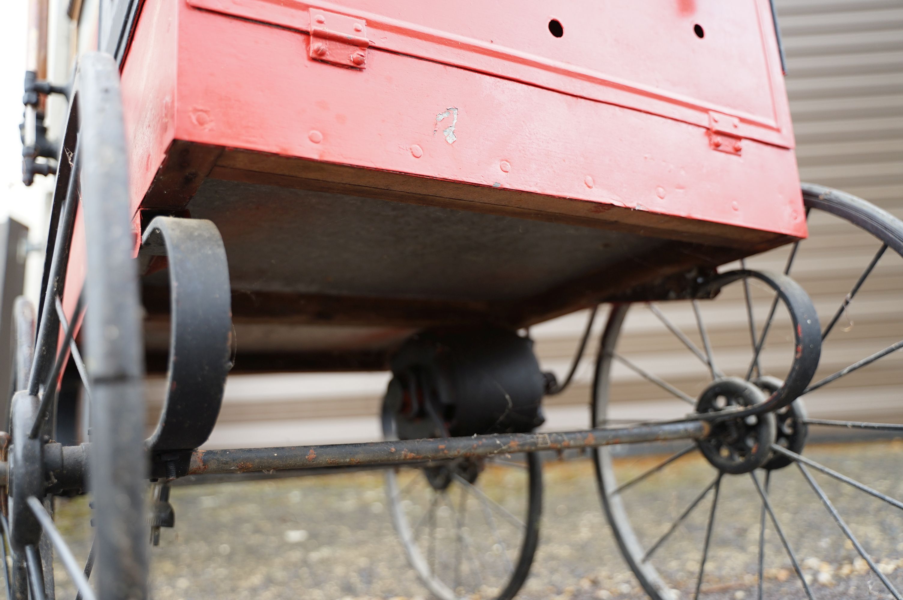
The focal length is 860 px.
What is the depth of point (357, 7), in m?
0.617
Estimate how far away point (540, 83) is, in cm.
67.7
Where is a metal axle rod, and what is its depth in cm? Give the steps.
Location: (430, 449)
Endpoints: (191, 464), (708, 428)
Size in the image = √((708 − 191)² + (464 − 428)²) = 518 px
True size ≈ 45.0 cm
Distance from the camera = focal length × true size / size in the image = 860 × 45.0 / 518 = 74.7 cm
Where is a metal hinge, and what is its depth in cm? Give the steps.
Location: (338, 39)
Endpoints: (310, 13), (366, 58)
Size in the image = √((366 − 310)² + (58 − 13)²) = 72 px
True size ≈ 5.0 cm
Distance from the camera = focal length × true size / size in the image = 860 × 5.0 / 72 = 59.7 cm
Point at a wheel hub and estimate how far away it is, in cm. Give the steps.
Location: (739, 431)
Endpoints: (726, 377), (745, 472)
Size in the image = √((745 − 726)² + (472 − 377)²) = 97 px
True size ≈ 9.8 cm
Distance from the camera = focal length × true size / size in the image = 860 × 9.8 / 97 = 86.9 cm
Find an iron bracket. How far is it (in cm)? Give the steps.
Location: (191, 337)
Endpoints: (182, 475), (195, 220)
Size in the image = √((195 − 182)² + (475 − 220)²) = 255 px
True size ≈ 16.3 cm
Distance from the camera = focal length × true size / size in the image = 860 × 16.3 / 255 = 55.0 cm
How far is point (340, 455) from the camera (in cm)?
71.7
